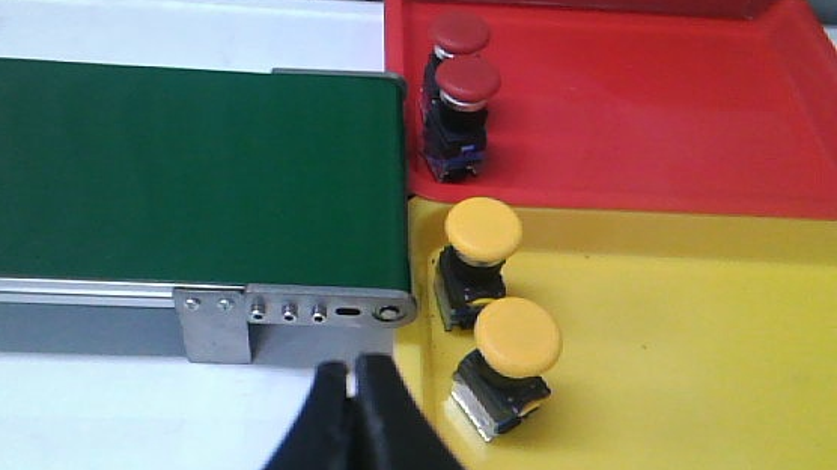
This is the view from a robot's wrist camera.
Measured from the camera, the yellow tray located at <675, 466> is 0.363 m away.
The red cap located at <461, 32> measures 0.036 m across.
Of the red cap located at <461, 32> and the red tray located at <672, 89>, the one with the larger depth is the red tray.
